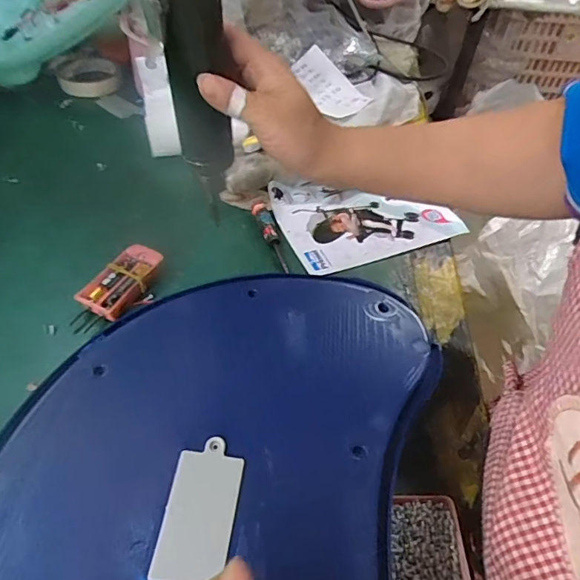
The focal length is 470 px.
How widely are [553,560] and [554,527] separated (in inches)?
0.54

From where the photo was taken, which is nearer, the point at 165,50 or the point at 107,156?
the point at 165,50

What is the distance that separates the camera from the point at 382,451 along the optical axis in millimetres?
261

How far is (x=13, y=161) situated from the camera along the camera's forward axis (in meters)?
0.533

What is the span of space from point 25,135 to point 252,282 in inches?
16.29

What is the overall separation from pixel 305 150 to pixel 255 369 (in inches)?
6.16

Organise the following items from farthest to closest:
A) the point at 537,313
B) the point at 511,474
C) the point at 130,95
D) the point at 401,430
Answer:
the point at 537,313, the point at 130,95, the point at 401,430, the point at 511,474

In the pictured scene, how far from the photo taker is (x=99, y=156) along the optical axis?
548 mm

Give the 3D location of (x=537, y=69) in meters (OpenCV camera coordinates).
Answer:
(0.623, -0.556, 1.194)

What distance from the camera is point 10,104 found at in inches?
24.32

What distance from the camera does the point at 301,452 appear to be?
0.842ft

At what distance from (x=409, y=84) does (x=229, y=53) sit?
16.44 inches

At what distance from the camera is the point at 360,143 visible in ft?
1.129

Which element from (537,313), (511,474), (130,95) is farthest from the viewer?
(537,313)

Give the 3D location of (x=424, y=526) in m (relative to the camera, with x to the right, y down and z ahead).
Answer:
(0.084, 0.148, 0.296)

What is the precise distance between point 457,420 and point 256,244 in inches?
9.62

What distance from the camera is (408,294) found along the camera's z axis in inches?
17.62

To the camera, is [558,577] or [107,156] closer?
[558,577]

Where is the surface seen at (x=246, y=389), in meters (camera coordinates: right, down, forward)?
(-0.026, 0.058, 0.280)

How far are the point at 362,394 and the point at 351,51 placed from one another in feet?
1.707

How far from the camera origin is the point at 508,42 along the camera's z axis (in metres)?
1.157

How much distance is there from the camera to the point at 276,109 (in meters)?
0.319

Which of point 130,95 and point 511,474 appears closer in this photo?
point 511,474
